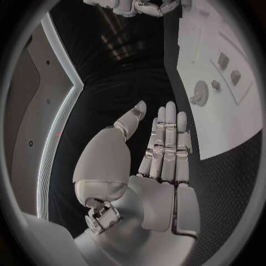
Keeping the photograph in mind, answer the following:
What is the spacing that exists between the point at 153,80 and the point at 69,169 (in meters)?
1.527

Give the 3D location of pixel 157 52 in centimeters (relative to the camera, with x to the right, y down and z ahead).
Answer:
(32.9, -91.2, 80.2)

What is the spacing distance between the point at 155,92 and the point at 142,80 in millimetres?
279

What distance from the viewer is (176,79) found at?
307 millimetres

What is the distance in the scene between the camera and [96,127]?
893 mm

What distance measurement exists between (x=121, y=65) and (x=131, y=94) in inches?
20.43

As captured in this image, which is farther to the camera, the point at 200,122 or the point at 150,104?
the point at 150,104

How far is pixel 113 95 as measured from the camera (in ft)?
3.305

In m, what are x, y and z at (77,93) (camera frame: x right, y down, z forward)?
(-1.131, -0.655, 1.220)

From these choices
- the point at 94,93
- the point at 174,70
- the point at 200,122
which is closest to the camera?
the point at 200,122

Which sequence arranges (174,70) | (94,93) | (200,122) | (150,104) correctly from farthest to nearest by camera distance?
(94,93) → (150,104) → (174,70) → (200,122)

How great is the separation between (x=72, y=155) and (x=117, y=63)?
1308mm

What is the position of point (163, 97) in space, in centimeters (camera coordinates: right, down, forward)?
(35.3, -34.8, 83.1)

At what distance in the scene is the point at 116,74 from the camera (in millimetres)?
1165

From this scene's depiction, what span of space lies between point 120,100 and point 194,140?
912 millimetres

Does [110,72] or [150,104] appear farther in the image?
[110,72]

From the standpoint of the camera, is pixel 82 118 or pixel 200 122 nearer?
pixel 200 122

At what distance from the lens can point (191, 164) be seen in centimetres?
22.8

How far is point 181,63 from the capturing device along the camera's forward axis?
228 mm

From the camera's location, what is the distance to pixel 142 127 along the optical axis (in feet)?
2.408

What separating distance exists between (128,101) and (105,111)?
0.323 m

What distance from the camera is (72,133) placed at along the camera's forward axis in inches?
38.02

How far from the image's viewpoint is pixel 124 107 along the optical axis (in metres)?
0.895
